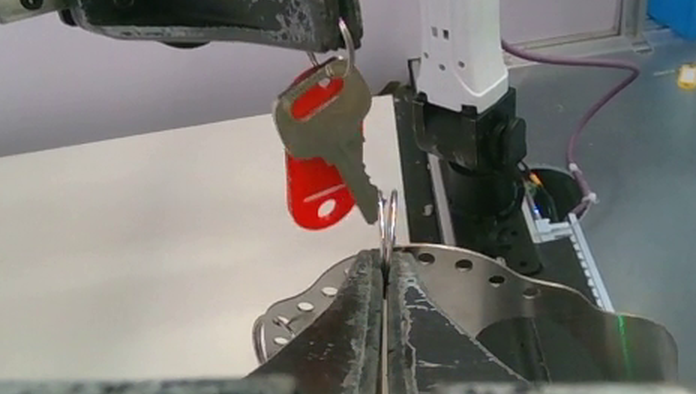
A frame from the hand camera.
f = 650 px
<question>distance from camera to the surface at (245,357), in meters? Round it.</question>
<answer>0.57 meters</answer>
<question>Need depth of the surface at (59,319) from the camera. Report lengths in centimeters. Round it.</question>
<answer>65 centimeters</answer>
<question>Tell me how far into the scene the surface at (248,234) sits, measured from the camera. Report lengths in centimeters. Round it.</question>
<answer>69 centimeters</answer>
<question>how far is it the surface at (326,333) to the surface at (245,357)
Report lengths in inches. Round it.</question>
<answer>20 inches</answer>
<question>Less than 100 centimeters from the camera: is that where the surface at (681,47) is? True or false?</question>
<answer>true</answer>
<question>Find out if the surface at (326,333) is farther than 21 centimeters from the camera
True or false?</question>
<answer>false</answer>
